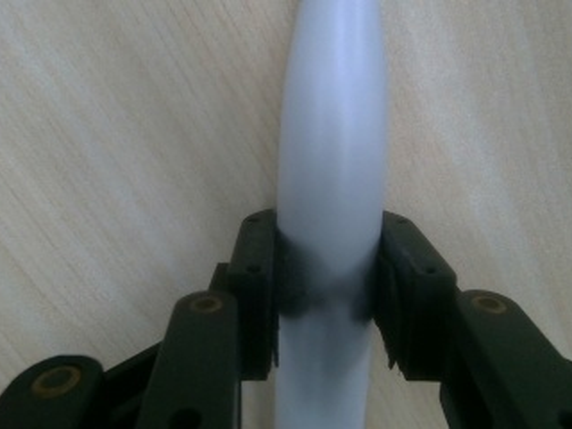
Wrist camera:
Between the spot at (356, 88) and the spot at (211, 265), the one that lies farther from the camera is the spot at (211, 265).
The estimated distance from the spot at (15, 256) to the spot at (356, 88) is 109 mm.
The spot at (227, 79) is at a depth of 101 mm.
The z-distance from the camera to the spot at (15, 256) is 115 mm.
